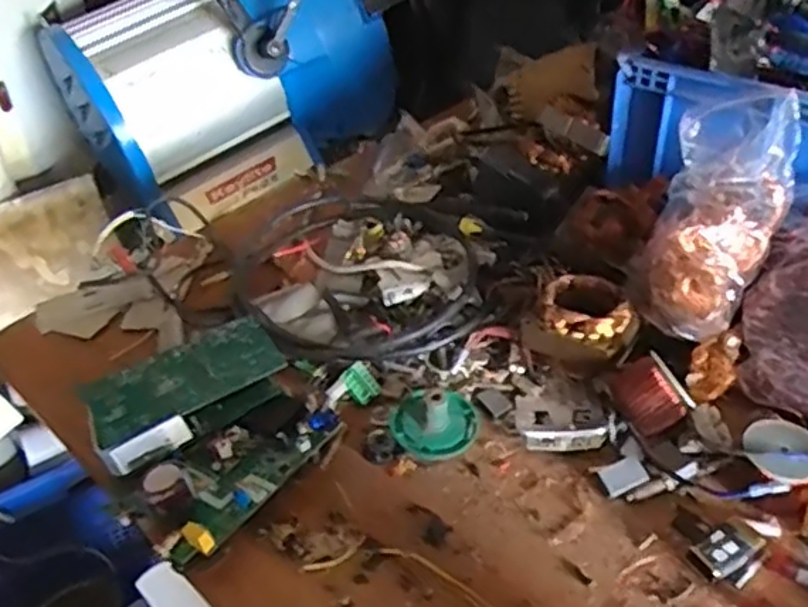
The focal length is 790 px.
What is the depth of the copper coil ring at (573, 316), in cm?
65.0
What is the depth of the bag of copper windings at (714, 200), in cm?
64.1
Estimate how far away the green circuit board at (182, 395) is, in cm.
62.6
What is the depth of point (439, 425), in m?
0.59
